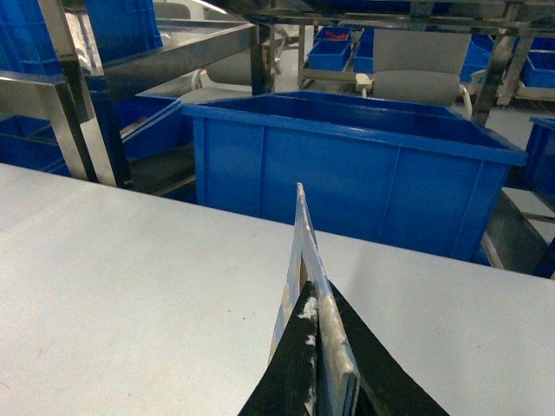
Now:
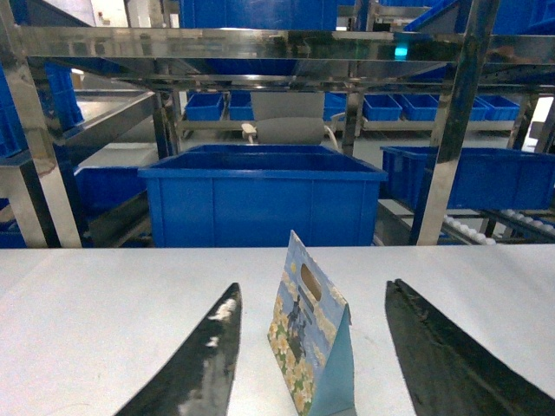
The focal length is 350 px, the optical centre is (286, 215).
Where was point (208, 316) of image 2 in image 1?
on the gripper
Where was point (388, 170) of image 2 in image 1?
[535, 151]
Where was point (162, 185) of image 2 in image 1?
[207, 127]
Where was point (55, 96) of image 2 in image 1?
[128, 15]
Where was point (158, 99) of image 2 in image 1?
[256, 32]
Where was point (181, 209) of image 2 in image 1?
[225, 160]
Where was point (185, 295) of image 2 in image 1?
[185, 270]
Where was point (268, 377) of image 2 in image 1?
out of view
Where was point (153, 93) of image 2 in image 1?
[251, 25]
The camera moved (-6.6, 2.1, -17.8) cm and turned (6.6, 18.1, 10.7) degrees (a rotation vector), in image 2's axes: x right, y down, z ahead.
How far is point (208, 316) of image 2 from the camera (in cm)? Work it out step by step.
Match in image 1: it moves with the camera, so can't triangulate
Estimated depth: about 8.2 cm
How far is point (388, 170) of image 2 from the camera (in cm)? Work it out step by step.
Match in image 1: (535, 151)
Lens distortion: small
With the camera's turn undone = (535, 151) rotated by (-6.6, -18.1, -10.7) degrees = (383, 170)
Disparity in x = 383 - 388 = -5 px, too small to triangulate
Estimated depth: about 125.5 cm
